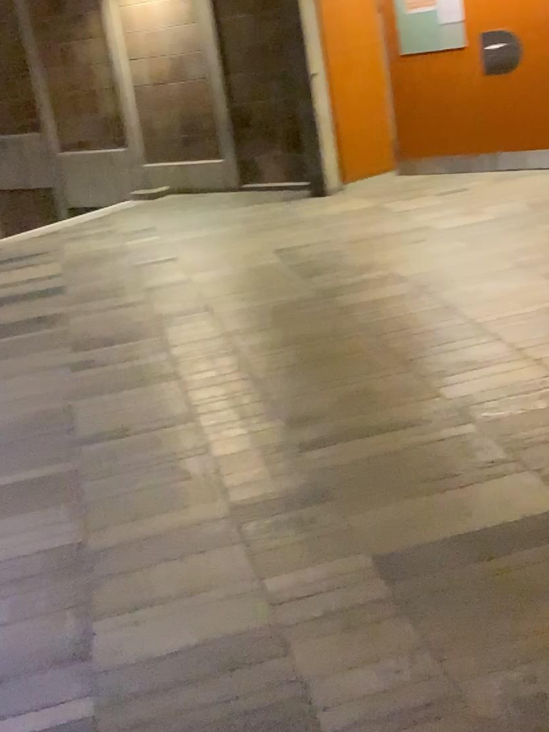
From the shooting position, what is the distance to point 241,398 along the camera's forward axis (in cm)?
424

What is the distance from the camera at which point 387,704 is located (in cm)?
232

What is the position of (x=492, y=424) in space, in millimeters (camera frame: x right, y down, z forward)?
(743, 197, 3635)

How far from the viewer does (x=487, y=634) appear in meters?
2.49

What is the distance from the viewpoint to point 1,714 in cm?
253

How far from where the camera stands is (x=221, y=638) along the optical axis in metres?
2.67

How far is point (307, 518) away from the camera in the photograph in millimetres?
3200

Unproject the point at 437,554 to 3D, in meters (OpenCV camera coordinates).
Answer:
(0.43, 0.50, 2.88)

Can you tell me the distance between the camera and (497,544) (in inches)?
113

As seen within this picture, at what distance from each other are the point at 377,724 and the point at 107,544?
1.24m

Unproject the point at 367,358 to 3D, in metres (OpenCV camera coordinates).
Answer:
(0.39, -0.03, 4.45)

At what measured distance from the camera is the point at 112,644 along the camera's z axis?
2727 millimetres

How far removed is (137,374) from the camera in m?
4.75
